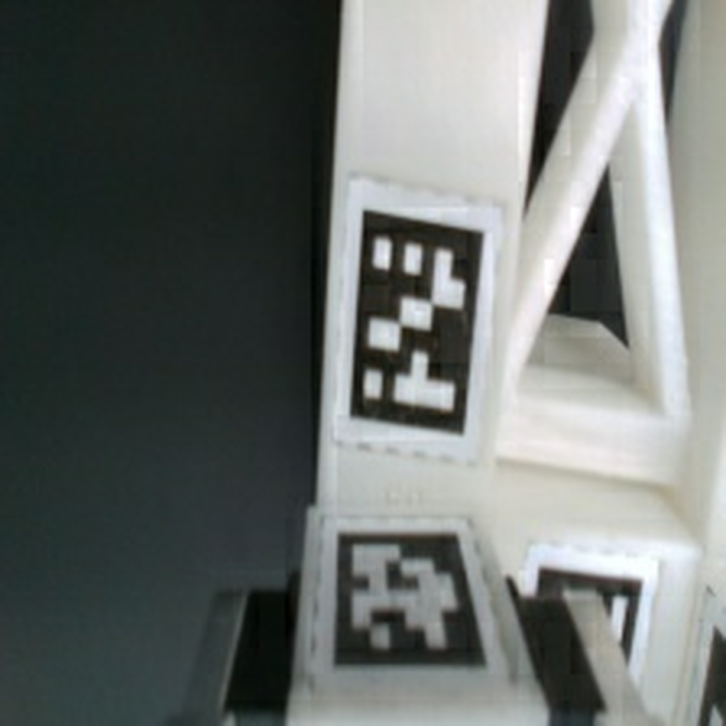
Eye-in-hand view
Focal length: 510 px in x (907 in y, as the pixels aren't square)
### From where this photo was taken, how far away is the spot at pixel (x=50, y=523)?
Estimated at 18.8 centimeters.

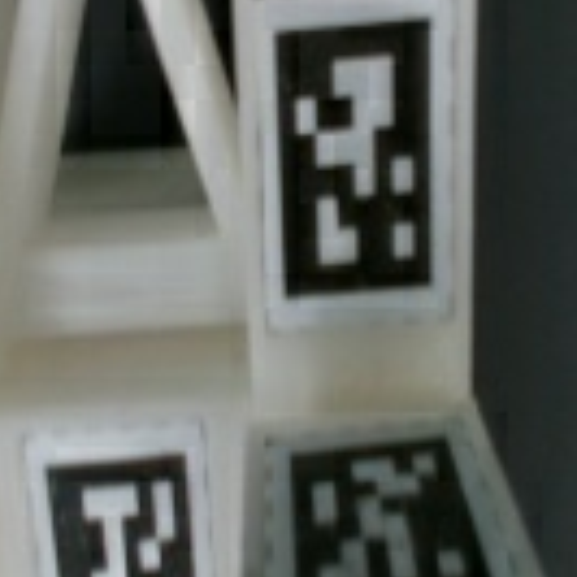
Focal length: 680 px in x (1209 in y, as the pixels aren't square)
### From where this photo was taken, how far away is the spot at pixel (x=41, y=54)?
Estimated at 10.4 centimeters.

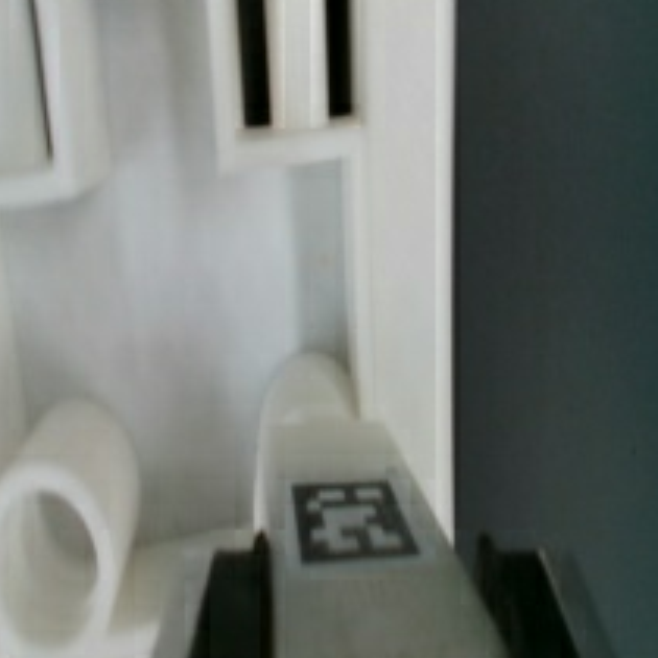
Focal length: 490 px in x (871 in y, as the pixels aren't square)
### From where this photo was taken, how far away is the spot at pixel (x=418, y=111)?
Estimated at 11.6 centimeters.

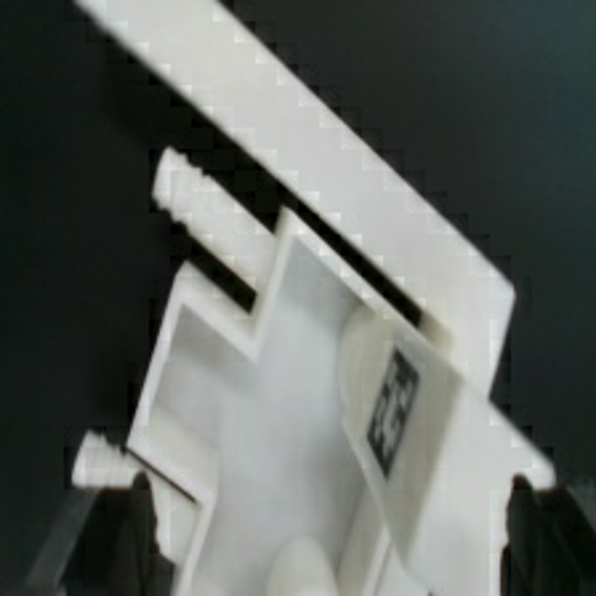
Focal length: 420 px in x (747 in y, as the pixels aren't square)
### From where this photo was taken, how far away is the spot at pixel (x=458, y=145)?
Estimated at 19.0 centimeters.

